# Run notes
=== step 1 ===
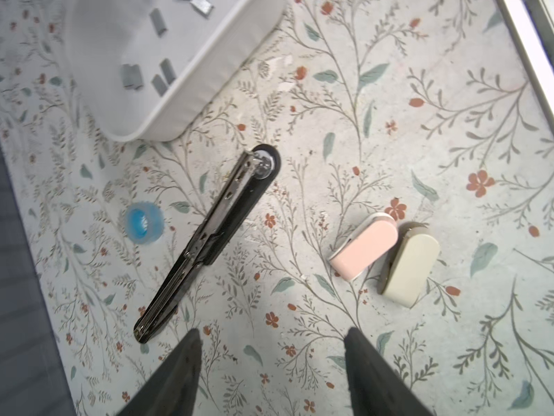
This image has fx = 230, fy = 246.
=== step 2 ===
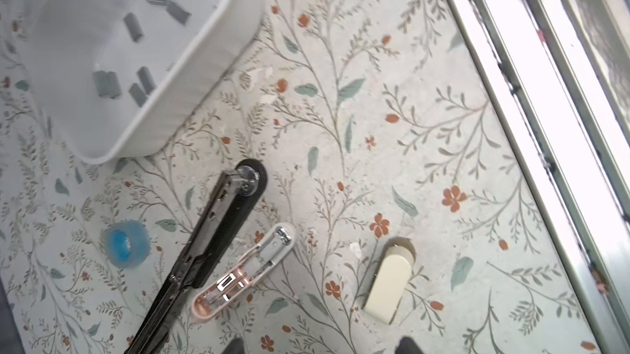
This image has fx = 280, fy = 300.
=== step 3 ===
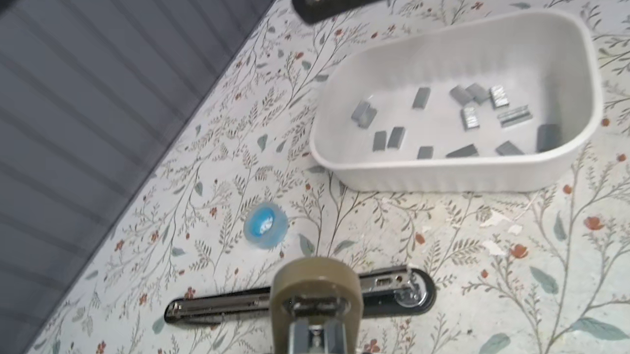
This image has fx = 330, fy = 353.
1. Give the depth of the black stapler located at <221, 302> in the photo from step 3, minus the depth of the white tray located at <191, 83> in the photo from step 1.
4.9 in
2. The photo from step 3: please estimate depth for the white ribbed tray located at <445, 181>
approximately 11.9 in
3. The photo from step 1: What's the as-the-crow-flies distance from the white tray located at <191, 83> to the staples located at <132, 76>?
approximately 5.6 in
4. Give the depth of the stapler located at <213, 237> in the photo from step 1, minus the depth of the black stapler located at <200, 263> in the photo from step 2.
-1.5 in
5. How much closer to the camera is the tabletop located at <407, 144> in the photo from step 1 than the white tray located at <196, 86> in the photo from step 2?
2.5 in
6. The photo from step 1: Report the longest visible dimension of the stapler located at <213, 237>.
approximately 11.3 in
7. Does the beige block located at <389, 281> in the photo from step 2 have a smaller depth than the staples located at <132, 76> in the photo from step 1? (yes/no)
yes
